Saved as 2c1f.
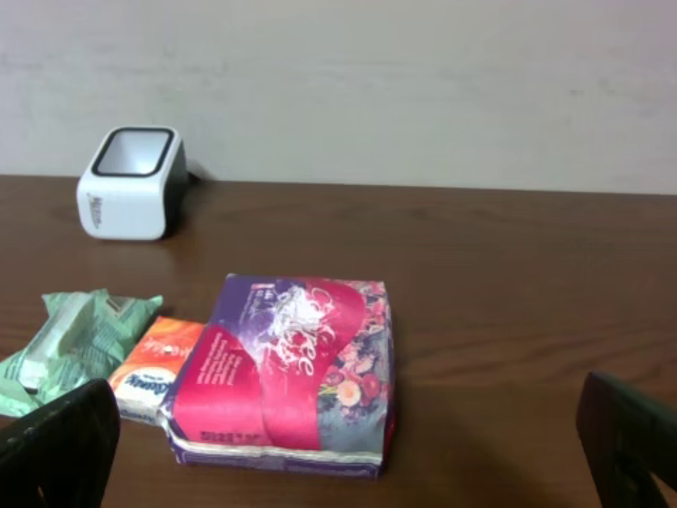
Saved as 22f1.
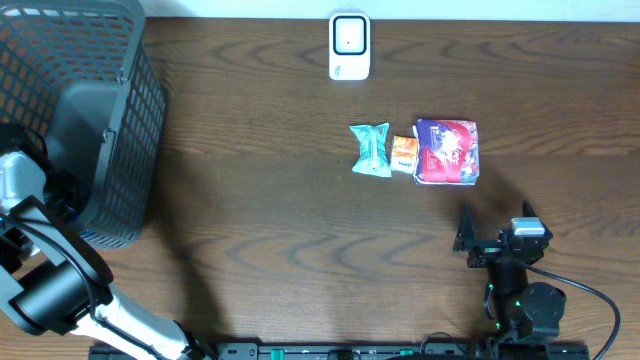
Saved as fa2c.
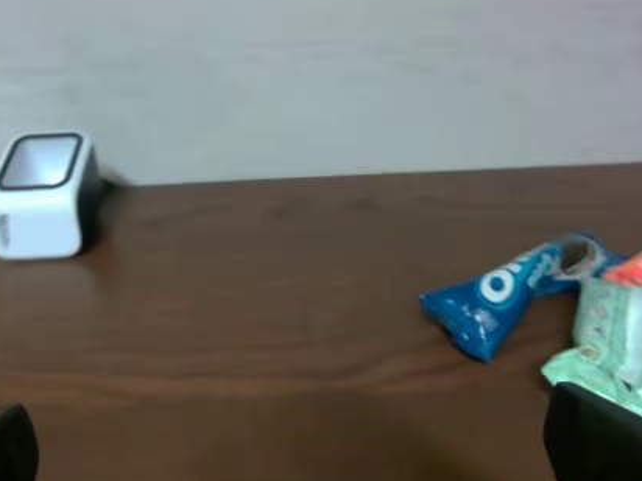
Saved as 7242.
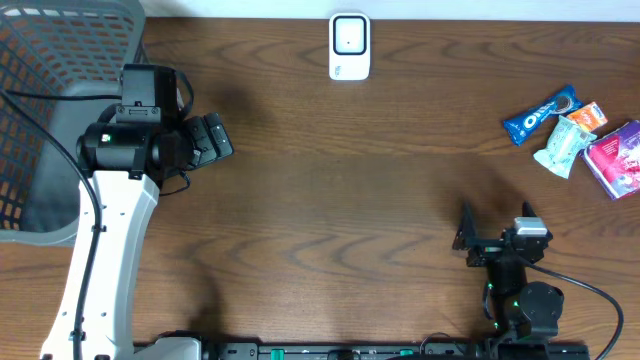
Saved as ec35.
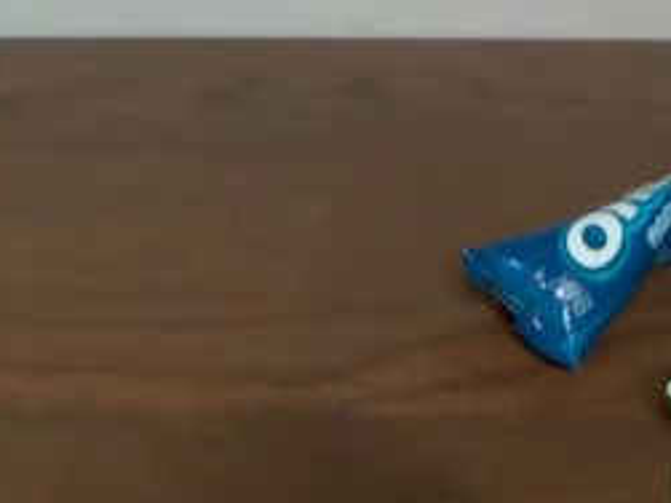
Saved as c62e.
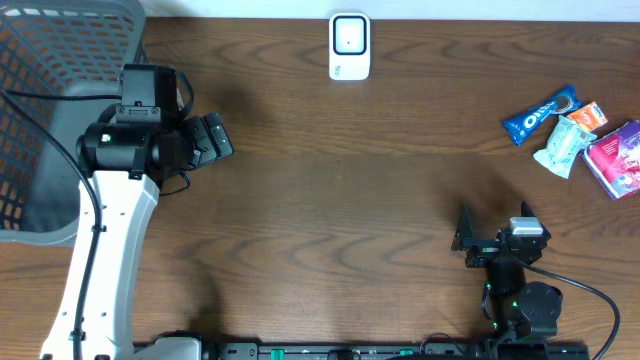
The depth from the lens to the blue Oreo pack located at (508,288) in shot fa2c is 36 centimetres.
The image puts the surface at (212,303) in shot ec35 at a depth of 37 centimetres.
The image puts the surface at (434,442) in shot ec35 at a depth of 32 centimetres.
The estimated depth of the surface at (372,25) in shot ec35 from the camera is 60 centimetres.
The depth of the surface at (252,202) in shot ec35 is 44 centimetres.
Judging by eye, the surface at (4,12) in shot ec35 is 56 centimetres from the camera.
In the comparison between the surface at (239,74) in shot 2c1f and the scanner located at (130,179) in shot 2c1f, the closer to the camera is the scanner located at (130,179) in shot 2c1f.
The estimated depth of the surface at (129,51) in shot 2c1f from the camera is 52 centimetres.
